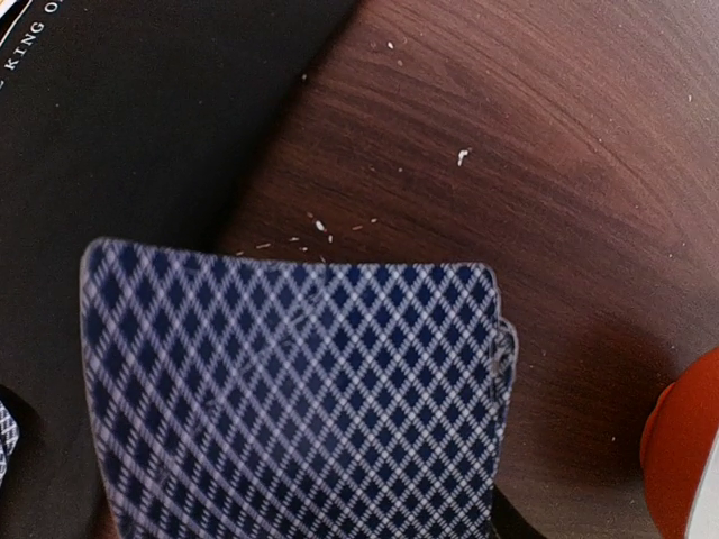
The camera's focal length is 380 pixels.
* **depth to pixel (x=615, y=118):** 14.6cm.
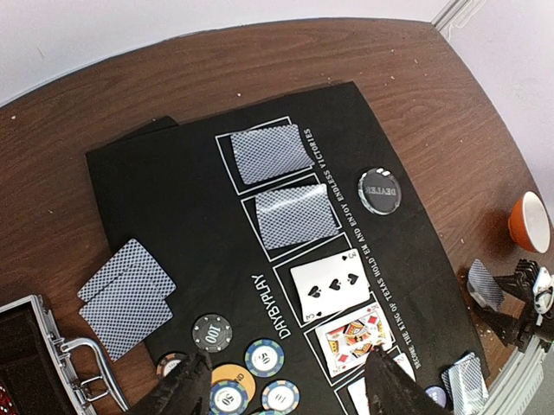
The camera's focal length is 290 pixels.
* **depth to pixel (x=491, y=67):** 55.5cm.
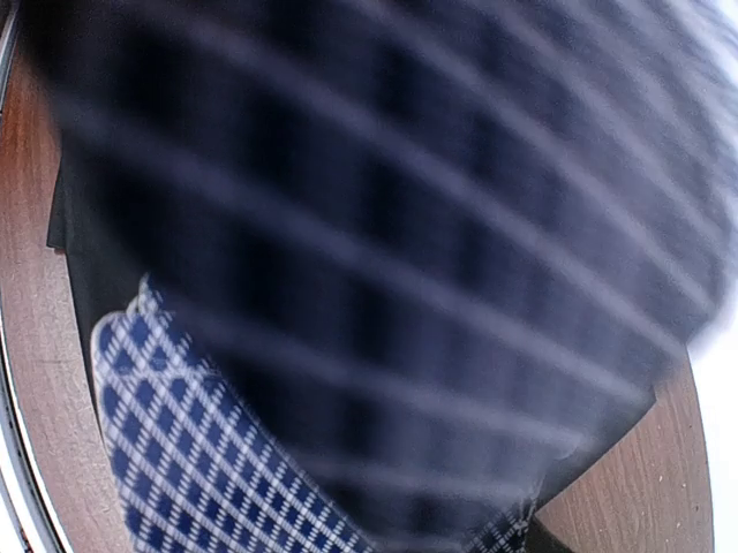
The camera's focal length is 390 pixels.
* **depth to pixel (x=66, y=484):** 16.1cm.
